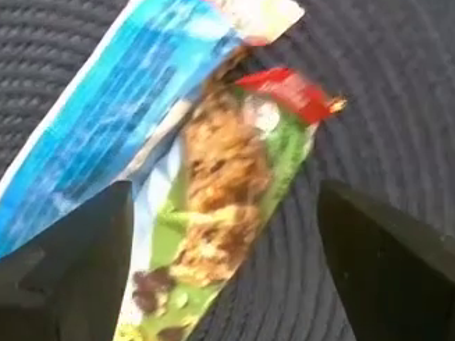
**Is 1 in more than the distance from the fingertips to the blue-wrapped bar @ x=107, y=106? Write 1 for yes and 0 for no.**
0

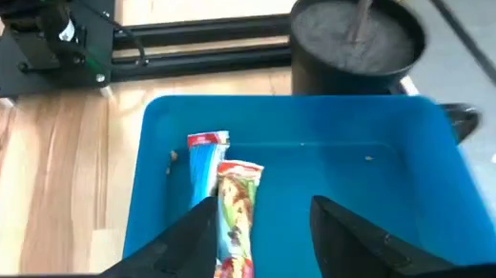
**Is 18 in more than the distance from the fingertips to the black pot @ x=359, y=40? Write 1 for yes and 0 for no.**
1

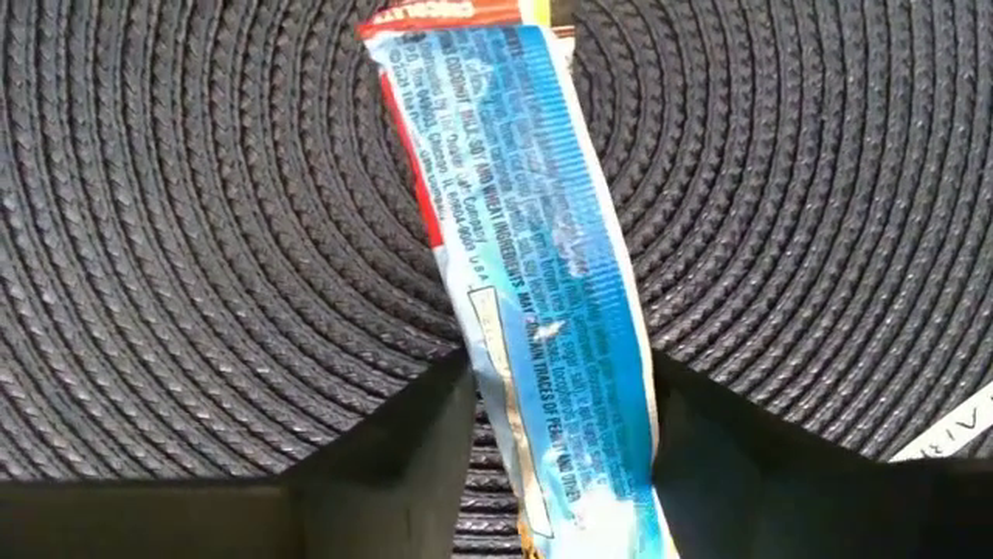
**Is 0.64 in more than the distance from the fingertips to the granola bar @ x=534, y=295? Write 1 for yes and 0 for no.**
0

